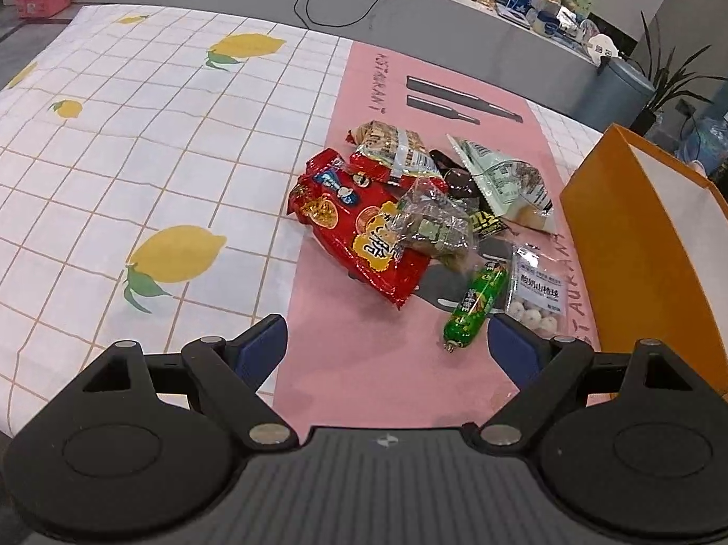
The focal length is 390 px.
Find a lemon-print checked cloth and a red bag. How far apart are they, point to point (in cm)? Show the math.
Lemon-print checked cloth: pixel (128, 170), depth ≈ 26.7 cm
Red bag: pixel (348, 209), depth ≈ 27.4 cm
Offset in the image plane ≈ 18.5 cm
Depth offset = 27.4 - 26.7 = 0.7 cm
Total distance = √(offset in the image plane² + depth offset²) = √(18.5² + 0.7²) = 18.5 cm
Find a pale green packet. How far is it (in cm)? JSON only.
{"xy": [509, 182], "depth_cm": 33.0}
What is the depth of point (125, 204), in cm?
24.8
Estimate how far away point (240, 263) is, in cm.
25.2
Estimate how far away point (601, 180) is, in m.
0.354
